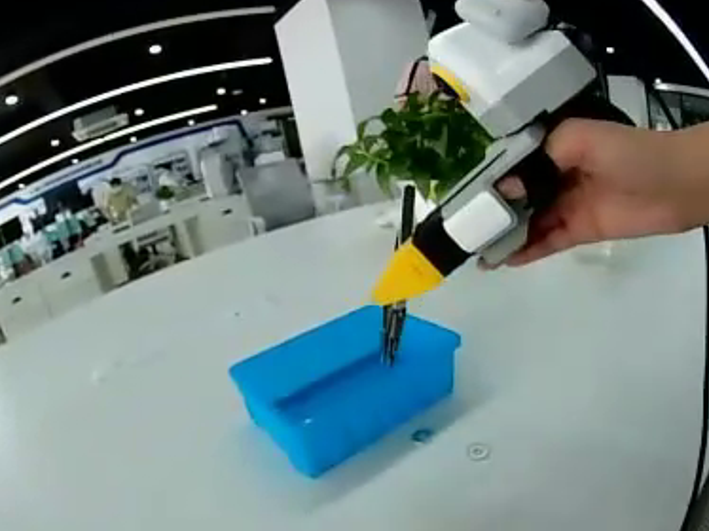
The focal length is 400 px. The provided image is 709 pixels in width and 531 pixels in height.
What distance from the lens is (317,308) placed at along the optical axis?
56.9cm

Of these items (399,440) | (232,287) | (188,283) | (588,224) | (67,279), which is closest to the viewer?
(588,224)

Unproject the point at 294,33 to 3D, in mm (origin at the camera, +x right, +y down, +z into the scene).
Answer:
(-435, -2072, 3070)

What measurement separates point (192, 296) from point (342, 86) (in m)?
2.635

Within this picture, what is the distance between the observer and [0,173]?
3492mm

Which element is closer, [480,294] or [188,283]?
[480,294]

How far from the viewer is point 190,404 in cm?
38.0

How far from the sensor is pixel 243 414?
35.2cm

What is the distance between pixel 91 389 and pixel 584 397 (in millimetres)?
588

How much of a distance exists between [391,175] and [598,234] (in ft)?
1.921

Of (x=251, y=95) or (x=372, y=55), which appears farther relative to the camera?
(x=251, y=95)

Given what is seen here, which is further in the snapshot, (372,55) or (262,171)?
(372,55)

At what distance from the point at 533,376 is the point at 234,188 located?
10.179 ft

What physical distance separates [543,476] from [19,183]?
18.528 ft

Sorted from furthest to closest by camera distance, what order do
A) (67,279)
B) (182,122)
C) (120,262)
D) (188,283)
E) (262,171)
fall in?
(182,122)
(120,262)
(262,171)
(67,279)
(188,283)

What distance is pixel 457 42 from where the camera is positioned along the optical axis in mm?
178

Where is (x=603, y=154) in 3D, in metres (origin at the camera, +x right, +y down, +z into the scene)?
(0.119, -0.062, 0.164)

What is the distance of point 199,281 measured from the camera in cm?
83.0

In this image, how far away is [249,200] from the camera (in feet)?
7.837

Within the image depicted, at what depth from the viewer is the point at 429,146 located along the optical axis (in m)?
0.726

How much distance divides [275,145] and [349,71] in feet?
8.749

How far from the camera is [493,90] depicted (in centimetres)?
17.3

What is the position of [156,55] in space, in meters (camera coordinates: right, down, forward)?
(-1.937, -2.385, 3.502)
